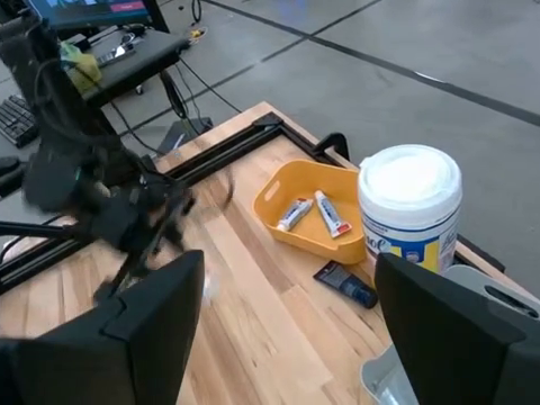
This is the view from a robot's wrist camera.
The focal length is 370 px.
> Find the distance between the surface at <450, 53> and the camera. Roughly is fine. Tell me briefly.
Close to 2.59 meters.
> What distance separates the surface at <313, 377> from the camera? Roughly is fine. Tell me briefly.
0.48 meters from the camera.
> Given the surface at <161, 241> and the surface at <34, 230>, return the one closer to the camera. Tell me briefly.
The surface at <161, 241>.
